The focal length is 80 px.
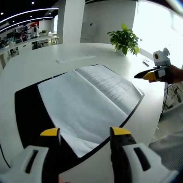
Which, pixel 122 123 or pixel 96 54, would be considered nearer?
pixel 122 123

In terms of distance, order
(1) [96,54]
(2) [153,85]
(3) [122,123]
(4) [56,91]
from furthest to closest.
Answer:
1. (1) [96,54]
2. (2) [153,85]
3. (4) [56,91]
4. (3) [122,123]

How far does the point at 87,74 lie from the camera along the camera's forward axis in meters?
0.343

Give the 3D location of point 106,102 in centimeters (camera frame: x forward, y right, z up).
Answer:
(25.1, 4.7, -3.4)

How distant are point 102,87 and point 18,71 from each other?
486mm

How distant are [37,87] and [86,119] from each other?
22.0 centimetres

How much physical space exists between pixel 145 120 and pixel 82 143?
0.737ft

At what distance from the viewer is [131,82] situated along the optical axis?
1.178 feet

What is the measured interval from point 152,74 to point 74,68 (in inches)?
13.93

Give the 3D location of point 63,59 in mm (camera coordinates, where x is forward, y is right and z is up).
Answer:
(474, -180, 212)

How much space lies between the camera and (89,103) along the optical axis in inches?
9.52

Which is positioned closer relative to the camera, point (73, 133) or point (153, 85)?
point (73, 133)

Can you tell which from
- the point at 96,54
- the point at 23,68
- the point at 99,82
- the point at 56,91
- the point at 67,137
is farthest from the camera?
the point at 96,54

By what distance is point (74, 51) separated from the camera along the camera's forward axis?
633mm

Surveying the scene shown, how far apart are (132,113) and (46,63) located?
1.670 feet

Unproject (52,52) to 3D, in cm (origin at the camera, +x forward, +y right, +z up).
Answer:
(57.8, -33.2, 34.2)

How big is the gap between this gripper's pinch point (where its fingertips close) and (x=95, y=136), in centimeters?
7.8

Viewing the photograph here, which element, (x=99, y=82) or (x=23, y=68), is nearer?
(x=99, y=82)

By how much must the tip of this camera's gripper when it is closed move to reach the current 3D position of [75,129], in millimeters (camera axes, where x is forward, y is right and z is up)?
(62, -31, -36)

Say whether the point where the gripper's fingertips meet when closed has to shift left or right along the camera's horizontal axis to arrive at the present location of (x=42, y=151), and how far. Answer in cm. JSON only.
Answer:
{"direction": "left", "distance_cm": 3.5}

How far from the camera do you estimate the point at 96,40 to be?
2716 millimetres

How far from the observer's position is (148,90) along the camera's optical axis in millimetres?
370

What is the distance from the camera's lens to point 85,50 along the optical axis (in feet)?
2.234

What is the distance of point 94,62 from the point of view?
0.495 meters

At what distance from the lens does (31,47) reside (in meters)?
1.422

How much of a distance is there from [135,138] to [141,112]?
110mm

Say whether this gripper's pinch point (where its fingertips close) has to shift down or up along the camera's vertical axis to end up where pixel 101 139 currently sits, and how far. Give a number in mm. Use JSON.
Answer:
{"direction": "down", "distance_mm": 56}
